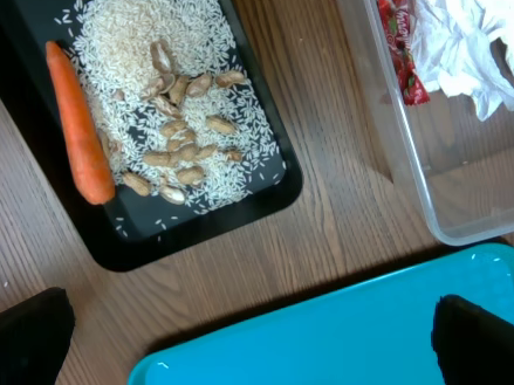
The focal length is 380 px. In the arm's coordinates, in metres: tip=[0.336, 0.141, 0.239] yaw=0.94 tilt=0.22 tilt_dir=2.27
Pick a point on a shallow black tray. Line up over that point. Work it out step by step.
Shallow black tray: pixel (12, 59)
Going straight down, the gripper lands at: (239, 148)
Gap right in the picture ≈ -0.182 m
Gap up in the picture ≈ 0.073 m
Picture right, in the arm's axes = (cos(yaw), sin(yaw)) = (cos(0.94), sin(0.94)) = (0.590, 0.808)
Picture up, in the arm's axes = (-sin(yaw), cos(yaw)) = (-0.808, 0.590)
Move = gap right * picture right + gap up * picture up = -0.182 * (0.590, 0.808) + 0.073 * (-0.808, 0.590) = (-0.166, -0.104) m
Goal = tip + move = (0.336, 0.141) + (-0.166, -0.104) = (0.170, 0.037) m
Distance to move = sqrt((-0.166)^2 + (-0.104)^2) = 0.196 m
Already lined up (within 0.02 m)? 0.196 >= 0.02, so no
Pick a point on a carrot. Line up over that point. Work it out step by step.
Carrot: pixel (90, 167)
Going straight down, the gripper lands at: (239, 148)
Gap right in the picture ≈ -0.121 m
Gap up in the picture ≈ -0.013 m
Picture right, in the arm's axes = (cos(yaw), sin(yaw)) = (cos(0.94), sin(0.94)) = (0.590, 0.808)
Picture up, in the arm's axes = (-sin(yaw), cos(yaw)) = (-0.808, 0.590)
Move = gap right * picture right + gap up * picture up = -0.121 * (0.590, 0.808) + (-0.013) * (-0.808, 0.590) = (-0.061, -0.105) m
Goal = tip + move = (0.336, 0.141) + (-0.061, -0.105) = (0.275, 0.036) m
Distance to move = sqrt((-0.061)^2 + (-0.105)^2) = 0.121 m
Already lined up (within 0.02 m)? 0.121 >= 0.02, so no
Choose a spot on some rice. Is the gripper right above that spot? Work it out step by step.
Rice: pixel (152, 4)
Going straight down, the gripper lands at: (239, 148)
Gap right in the picture ≈ -0.068 m
Gap up in the picture ≈ 0.115 m
Picture right, in the arm's axes = (cos(yaw), sin(yaw)) = (cos(0.94), sin(0.94)) = (0.590, 0.808)
Picture up, in the arm's axes = (-sin(yaw), cos(yaw)) = (-0.808, 0.590)
Move = gap right * picture right + gap up * picture up = -0.068 * (0.590, 0.808) + 0.115 * (-0.808, 0.590) = (-0.133, 0.013) m
Goal = tip + move = (0.336, 0.141) + (-0.133, 0.013) = (0.203, 0.154) m
Distance to move = sqrt((-0.133)^2 + 0.013^2) = 0.134 m
Lined up (within 0.02 m)? 0.134 >= 0.02, so no
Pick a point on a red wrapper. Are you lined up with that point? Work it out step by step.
Red wrapper: pixel (397, 38)
Going straight down, the gripper lands at: (239, 148)
Gap right in the picture ≈ 0.113 m
Gap up in the picture ≈ 0.088 m
Picture right, in the arm's axes = (cos(yaw), sin(yaw)) = (cos(0.94), sin(0.94)) = (0.590, 0.808)
Picture up, in the arm's axes = (-sin(yaw), cos(yaw)) = (-0.808, 0.590)
Move = gap right * picture right + gap up * picture up = 0.113 * (0.590, 0.808) + 0.088 * (-0.808, 0.590) = (-0.004, 0.143) m
Goal = tip + move = (0.336, 0.141) + (-0.004, 0.143) = (0.332, 0.284) m
Distance to move = sqrt((-0.004)^2 + 0.143^2) = 0.143 m
Lined up (within 0.02 m)? 0.143 >= 0.02, so no
